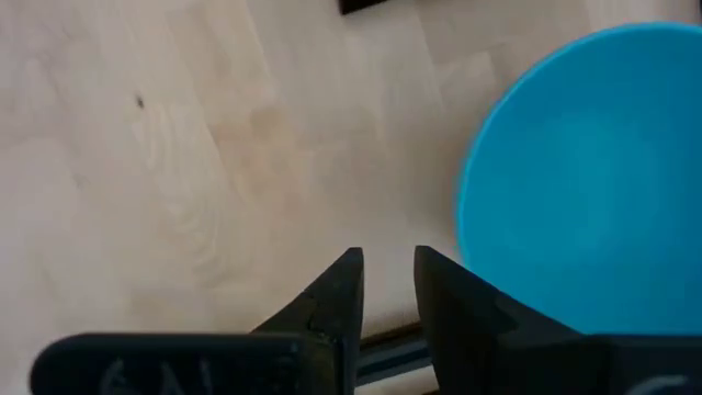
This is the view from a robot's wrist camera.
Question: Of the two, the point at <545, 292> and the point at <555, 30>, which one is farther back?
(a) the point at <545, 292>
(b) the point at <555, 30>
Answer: b

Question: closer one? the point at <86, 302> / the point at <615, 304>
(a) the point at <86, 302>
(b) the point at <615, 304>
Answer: b

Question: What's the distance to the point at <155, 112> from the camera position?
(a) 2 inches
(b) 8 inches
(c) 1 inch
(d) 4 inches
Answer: b

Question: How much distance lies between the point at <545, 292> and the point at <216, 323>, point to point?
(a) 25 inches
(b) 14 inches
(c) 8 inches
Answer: c

